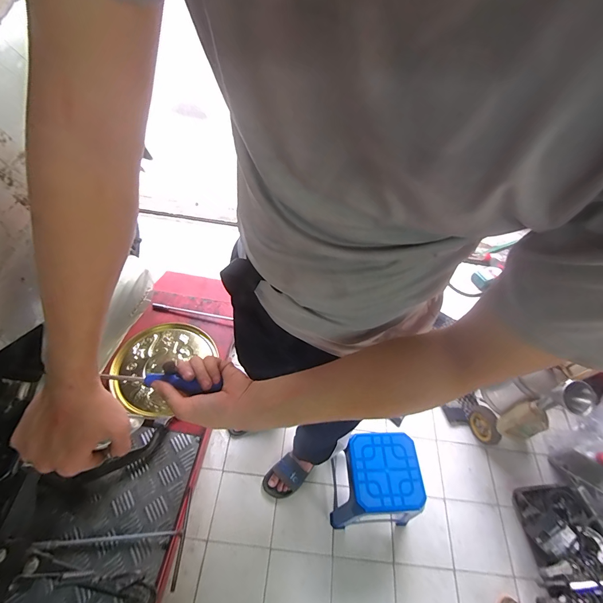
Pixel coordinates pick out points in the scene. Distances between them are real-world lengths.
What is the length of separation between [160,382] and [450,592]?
112.0cm

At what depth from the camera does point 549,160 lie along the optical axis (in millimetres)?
161

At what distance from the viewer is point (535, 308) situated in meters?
0.231

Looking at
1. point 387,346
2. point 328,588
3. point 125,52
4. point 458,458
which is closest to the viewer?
point 125,52

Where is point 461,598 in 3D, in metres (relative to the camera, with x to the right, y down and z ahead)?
(0.465, 0.862, 0.954)

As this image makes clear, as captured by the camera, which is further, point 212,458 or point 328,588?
point 212,458

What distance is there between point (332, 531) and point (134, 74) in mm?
1205

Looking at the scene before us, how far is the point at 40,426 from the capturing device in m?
0.335

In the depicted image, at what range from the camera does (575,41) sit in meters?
0.127

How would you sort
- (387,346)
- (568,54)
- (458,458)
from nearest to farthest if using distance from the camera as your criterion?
(568,54) → (387,346) → (458,458)

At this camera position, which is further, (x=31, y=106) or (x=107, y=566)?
(x=107, y=566)

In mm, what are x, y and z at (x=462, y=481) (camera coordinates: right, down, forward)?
(569, 635, 1164)

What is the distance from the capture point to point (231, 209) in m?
1.966

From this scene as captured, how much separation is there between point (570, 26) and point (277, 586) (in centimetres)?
123.4

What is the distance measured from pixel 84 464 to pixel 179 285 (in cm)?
116.0

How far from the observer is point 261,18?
188mm

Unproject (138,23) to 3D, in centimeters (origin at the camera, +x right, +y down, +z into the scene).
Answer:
(-10.9, -18.7, 22.1)

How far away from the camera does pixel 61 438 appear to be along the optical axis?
33.4 centimetres

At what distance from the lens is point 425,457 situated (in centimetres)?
124.1

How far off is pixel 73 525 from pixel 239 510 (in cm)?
53.1

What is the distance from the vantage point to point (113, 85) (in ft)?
0.787

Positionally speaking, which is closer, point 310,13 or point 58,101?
point 310,13

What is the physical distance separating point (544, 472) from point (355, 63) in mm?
1483
